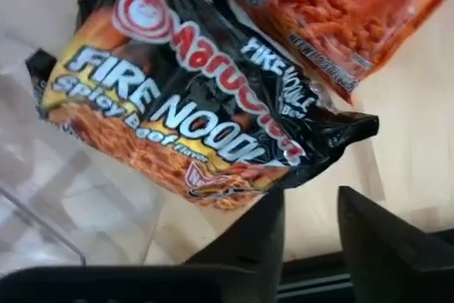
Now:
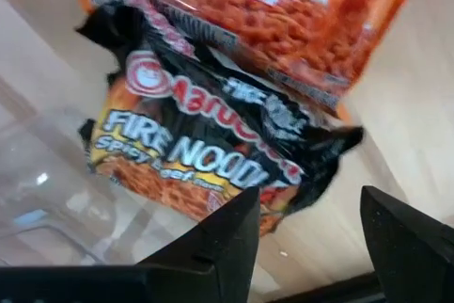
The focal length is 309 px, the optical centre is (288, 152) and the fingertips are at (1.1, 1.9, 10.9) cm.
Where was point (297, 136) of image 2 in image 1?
[304, 115]
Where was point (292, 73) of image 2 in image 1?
[319, 46]
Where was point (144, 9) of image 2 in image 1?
out of view
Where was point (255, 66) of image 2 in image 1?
[275, 27]
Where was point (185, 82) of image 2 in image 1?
[193, 30]
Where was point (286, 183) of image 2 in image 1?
[283, 164]
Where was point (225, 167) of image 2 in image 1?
[215, 137]
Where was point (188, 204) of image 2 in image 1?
[162, 171]
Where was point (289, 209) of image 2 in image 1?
[270, 187]
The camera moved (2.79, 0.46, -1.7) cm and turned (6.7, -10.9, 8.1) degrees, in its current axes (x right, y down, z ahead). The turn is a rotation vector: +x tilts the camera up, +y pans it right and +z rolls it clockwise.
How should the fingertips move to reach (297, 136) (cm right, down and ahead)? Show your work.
Same point in image 1: (304, 115)
Lens distortion: small
Corrected for the turn = (304, 115) rotated by (-6.7, 10.9, -8.1) degrees = (361, 145)
Disparity in x = 361 - 297 = 64 px
Pixels from centre = 361 - 288 = 73 px
Depth = (focal length * move right - pixels from centre * move ahead) / disparity = (309 * 2.79 - 73 * (-1.7)) / 64 = (862.11 - (-124.1)) / 64 = 986.21 / 64 = 15.4 cm
Right of the camera = (x - centre x) * depth / focal length = (297 - 288) * 15.4 / 309 = 0.4 cm
Down from the camera = (y - centre y) * depth / focal length = (136 - 152) * 15.4 / 309 = -0.8 cm
From the fingertips = (right, down, depth) - fingertips = (0.4, -0.8, 15.4) - (1.1, 1.9, 10.9) = (-0.7, -2.7, 4.5) cm
Between the fingers? no
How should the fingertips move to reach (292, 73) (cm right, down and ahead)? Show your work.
Same point in image 1: (319, 46)
Lens distortion: small
Corrected for the turn = (319, 46) rotated by (-6.7, 10.9, -8.1) degrees = (365, 75)
Disparity in x = 365 - 292 = 73 px
Pixels from centre = 365 - 288 = 77 px
Depth = (focal length * move right - pixels from centre * move ahead) / disparity = (309 * 2.79 - 77 * (-1.7)) / 73 = (862.11 - (-130.9)) / 73 = 993.01 / 73 = 13.6 cm
Right of the camera = (x - centre x) * depth / focal length = (292 - 288) * 13.6 / 309 = 0.2 cm
Down from the camera = (y - centre y) * depth / focal length = (73 - 152) * 13.6 / 309 = -3.5 cm
From the fingertips = (right, down, depth) - fingertips = (0.2, -3.5, 13.6) - (1.1, 1.9, 10.9) = (-0.9, -5.4, 2.7) cm
Between the fingers? no
